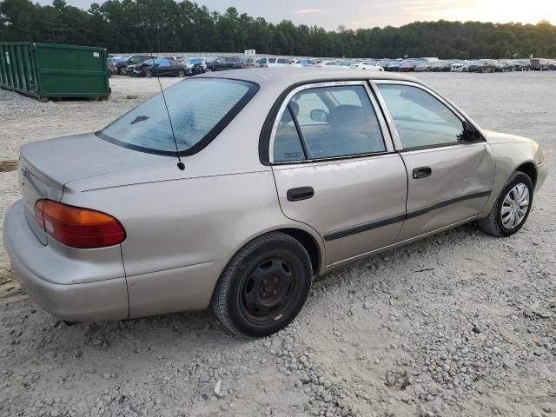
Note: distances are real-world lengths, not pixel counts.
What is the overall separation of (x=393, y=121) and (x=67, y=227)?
91.8 inches

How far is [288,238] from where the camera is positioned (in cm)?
281

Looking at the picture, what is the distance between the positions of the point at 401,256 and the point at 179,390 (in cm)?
236

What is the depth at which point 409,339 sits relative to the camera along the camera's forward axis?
295 centimetres

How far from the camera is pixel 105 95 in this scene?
1669 centimetres

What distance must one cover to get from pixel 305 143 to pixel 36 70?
14943 millimetres

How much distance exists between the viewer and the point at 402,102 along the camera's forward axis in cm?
369

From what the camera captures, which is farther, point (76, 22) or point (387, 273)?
point (76, 22)

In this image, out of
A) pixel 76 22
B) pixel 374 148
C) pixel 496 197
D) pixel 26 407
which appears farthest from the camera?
pixel 76 22

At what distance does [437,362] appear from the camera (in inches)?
107

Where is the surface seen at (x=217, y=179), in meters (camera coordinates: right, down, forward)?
(-0.32, -0.16, 2.52)

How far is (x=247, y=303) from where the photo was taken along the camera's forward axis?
2.79 metres

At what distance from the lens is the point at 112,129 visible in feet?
10.8

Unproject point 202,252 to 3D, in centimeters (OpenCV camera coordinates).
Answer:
(-40, 23, 248)

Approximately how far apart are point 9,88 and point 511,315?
19.6 meters

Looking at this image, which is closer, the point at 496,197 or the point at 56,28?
the point at 496,197

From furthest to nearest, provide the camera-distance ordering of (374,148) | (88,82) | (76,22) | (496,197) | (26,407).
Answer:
(76,22) → (88,82) → (496,197) → (374,148) → (26,407)

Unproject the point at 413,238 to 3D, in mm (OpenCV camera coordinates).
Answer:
(1067, 235, 3684)

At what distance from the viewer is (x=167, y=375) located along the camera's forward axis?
102 inches

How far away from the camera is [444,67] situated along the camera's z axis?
63375 millimetres

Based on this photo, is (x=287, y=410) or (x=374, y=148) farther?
(x=374, y=148)

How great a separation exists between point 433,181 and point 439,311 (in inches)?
38.5

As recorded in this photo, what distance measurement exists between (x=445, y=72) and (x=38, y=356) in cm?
6333
